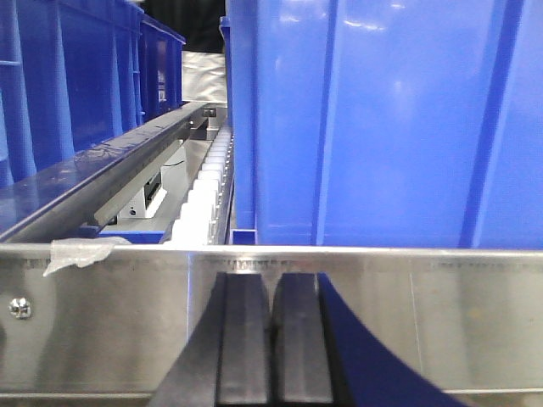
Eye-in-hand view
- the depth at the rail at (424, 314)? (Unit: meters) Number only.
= 0.197
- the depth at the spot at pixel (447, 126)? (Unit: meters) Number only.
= 0.197
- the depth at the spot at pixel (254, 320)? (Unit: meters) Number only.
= 0.089
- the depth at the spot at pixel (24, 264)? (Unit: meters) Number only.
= 0.181
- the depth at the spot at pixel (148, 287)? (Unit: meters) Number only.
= 0.186
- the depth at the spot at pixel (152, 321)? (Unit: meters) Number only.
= 0.187
